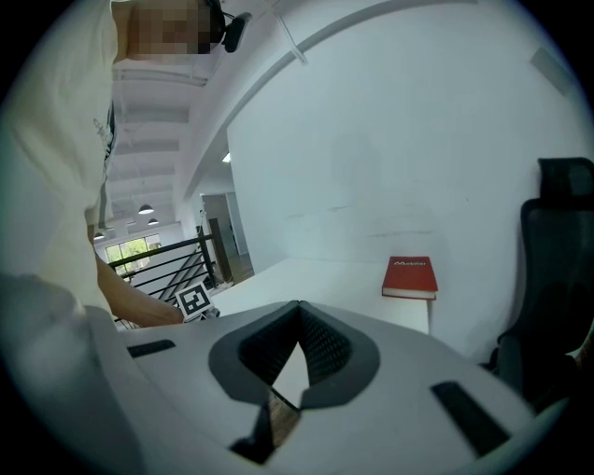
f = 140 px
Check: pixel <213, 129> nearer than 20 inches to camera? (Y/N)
N
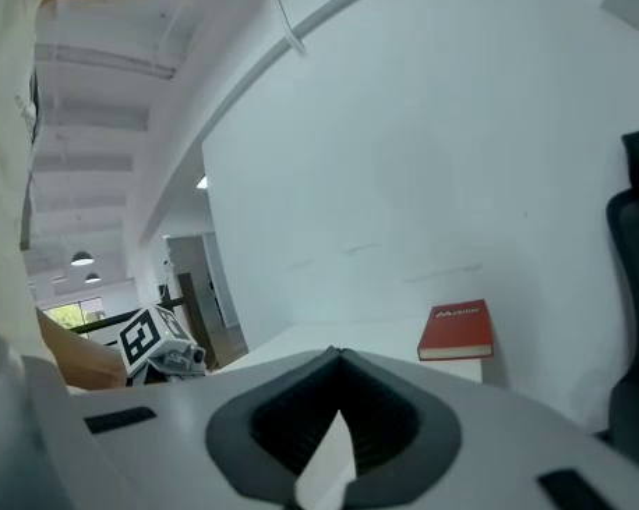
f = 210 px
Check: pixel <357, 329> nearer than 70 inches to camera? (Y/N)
Y
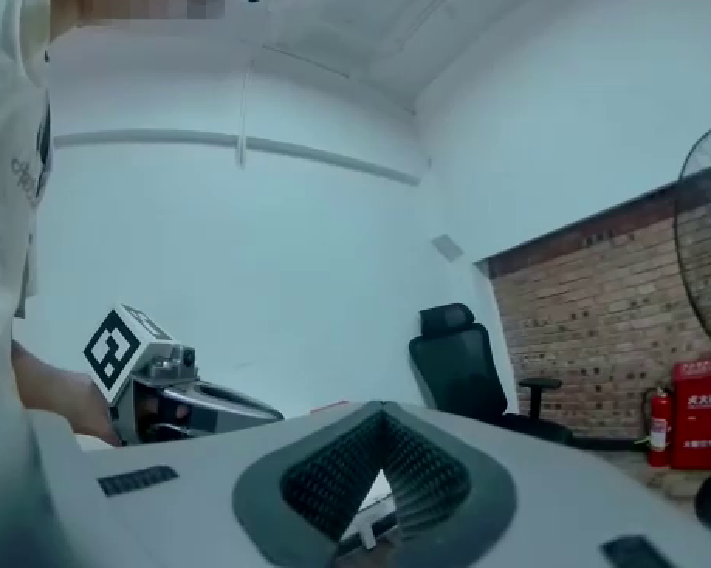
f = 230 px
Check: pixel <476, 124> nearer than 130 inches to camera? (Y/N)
Y
